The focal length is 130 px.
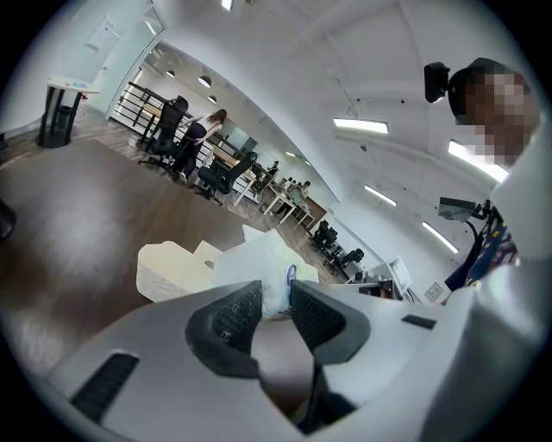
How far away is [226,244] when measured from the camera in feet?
1.550

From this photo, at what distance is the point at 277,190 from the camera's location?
3905mm

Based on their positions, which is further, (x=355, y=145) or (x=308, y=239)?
(x=308, y=239)

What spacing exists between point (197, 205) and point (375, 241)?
17.570 feet

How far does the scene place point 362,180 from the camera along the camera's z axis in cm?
460.2

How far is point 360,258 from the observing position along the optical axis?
3539mm

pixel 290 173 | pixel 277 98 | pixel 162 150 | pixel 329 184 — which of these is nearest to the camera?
pixel 162 150

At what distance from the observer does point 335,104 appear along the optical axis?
235.0 centimetres

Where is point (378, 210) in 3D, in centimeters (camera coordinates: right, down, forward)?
(398.6, -32.7, 429.9)

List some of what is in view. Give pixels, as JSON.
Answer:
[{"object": "container", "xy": [168, 269]}, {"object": "packet", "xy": [260, 260]}]

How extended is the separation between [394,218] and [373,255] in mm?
1590

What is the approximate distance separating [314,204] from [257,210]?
11.234 ft

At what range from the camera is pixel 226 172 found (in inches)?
68.28

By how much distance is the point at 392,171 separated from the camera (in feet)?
9.435

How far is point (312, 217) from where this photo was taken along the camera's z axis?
19.417ft

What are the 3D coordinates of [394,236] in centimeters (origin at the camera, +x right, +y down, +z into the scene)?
(420.1, 65.0, 364.0)

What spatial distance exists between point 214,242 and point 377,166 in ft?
15.391

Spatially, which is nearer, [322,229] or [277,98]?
[277,98]
